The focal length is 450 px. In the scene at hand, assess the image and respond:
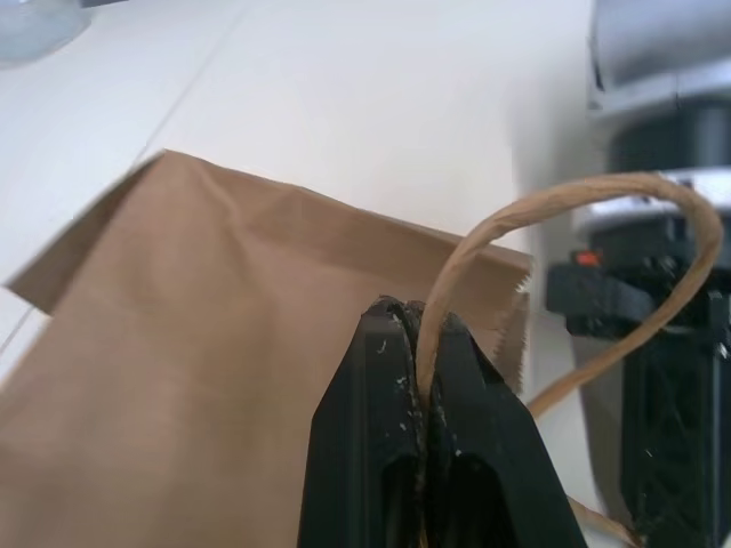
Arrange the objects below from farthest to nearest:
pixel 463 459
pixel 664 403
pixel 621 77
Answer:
pixel 621 77 > pixel 664 403 > pixel 463 459

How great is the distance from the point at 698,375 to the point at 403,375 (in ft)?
0.290

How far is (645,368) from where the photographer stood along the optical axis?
0.121 meters

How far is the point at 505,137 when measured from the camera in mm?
278

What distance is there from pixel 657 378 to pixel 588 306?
25 mm

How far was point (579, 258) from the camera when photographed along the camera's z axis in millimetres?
138

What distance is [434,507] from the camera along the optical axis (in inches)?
2.40

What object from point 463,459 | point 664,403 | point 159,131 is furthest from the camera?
point 159,131

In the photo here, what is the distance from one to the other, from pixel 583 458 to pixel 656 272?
2.85 inches

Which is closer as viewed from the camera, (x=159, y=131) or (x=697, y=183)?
(x=697, y=183)

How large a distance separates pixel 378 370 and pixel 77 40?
739mm

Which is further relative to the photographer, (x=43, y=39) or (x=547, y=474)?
(x=43, y=39)

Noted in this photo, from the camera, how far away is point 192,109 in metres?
0.403

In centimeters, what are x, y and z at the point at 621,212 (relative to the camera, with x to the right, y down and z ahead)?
(7.4, -1.8, 12.9)

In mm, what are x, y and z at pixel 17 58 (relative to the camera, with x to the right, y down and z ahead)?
(-431, -269, 552)

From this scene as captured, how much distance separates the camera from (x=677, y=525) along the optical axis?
0.106m

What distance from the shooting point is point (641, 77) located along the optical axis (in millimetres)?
144

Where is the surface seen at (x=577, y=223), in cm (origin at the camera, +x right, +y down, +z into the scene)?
(6.7, -1.7, 14.2)

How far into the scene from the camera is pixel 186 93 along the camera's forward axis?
427 millimetres

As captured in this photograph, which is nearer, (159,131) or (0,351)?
(0,351)

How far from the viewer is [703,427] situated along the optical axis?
106mm
